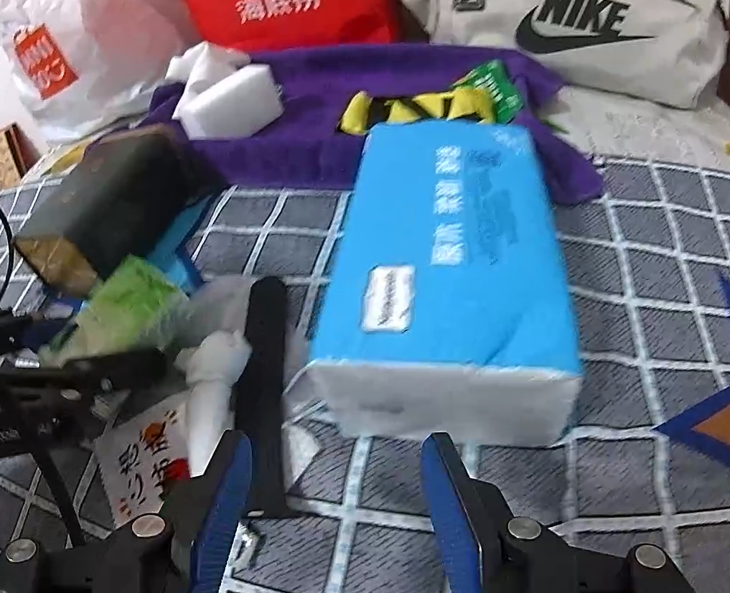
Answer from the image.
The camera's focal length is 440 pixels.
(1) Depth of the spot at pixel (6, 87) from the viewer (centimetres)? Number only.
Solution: 59.4
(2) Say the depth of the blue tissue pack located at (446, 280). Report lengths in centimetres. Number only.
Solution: 14.5
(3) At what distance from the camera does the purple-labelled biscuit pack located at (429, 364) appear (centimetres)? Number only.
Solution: Purple-labelled biscuit pack not visible
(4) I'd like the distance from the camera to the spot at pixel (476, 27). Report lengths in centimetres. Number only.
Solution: 36.5
